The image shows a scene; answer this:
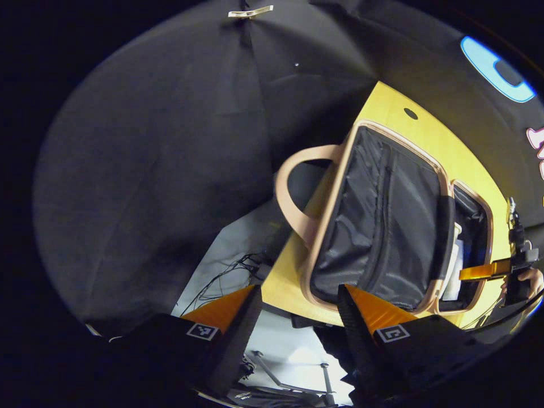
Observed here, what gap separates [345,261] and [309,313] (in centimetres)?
12.5

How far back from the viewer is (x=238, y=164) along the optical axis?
557mm

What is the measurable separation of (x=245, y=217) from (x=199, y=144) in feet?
1.849

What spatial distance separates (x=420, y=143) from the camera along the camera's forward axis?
334mm

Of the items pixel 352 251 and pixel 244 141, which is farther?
pixel 244 141

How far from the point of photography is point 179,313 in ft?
2.571

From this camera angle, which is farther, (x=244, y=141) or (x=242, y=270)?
(x=242, y=270)

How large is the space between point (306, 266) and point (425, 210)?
20.9 cm

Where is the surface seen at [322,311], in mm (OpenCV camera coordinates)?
(66, 182, 220)

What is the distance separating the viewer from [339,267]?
0.557 feet

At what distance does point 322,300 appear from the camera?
16.6cm

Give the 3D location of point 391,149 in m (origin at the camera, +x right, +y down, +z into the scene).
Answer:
(0.183, -0.100, 0.232)

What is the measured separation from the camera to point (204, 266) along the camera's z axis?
0.855m

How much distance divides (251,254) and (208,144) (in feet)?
2.022

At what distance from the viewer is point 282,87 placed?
1.521 feet

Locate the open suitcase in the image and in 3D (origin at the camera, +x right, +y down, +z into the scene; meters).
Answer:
(388,227), at (0.143, 0.034, 0.194)

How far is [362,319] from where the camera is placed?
74 mm

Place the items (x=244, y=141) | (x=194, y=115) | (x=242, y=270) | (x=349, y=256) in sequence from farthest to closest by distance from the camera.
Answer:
(x=242, y=270) > (x=244, y=141) > (x=194, y=115) > (x=349, y=256)
